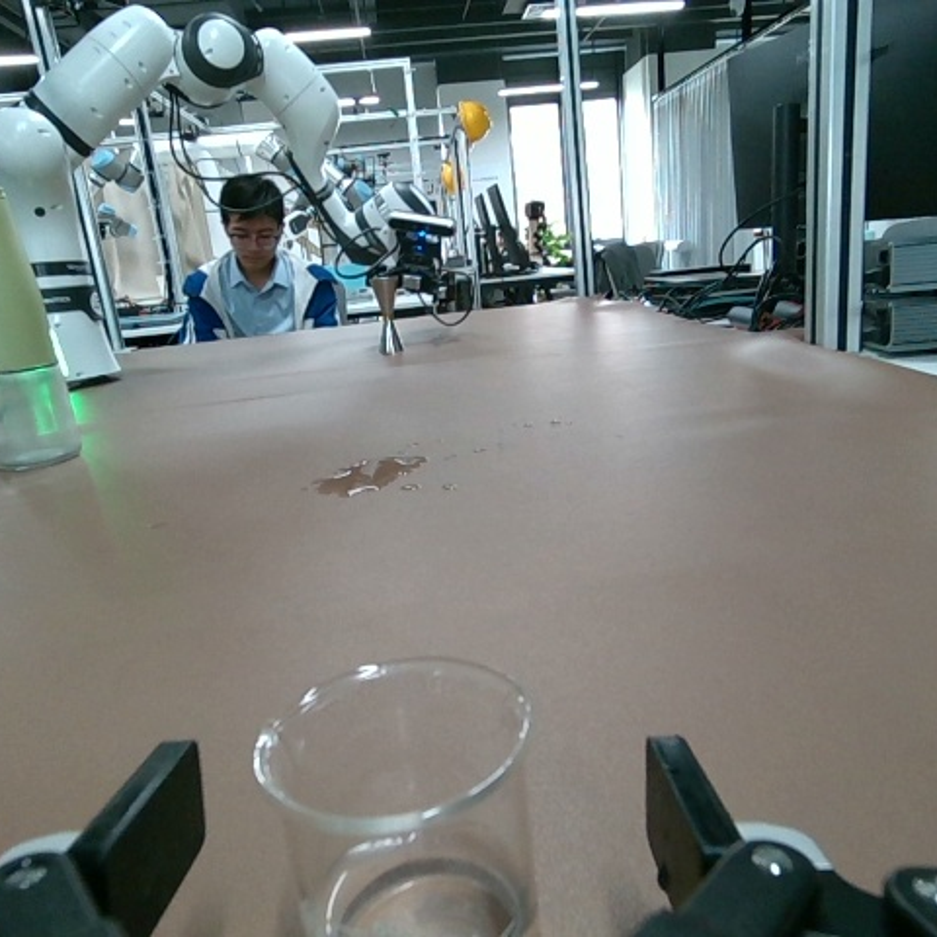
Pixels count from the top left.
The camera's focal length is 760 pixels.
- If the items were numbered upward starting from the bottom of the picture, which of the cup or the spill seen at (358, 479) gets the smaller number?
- the cup
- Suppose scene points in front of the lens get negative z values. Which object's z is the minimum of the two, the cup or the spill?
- the spill
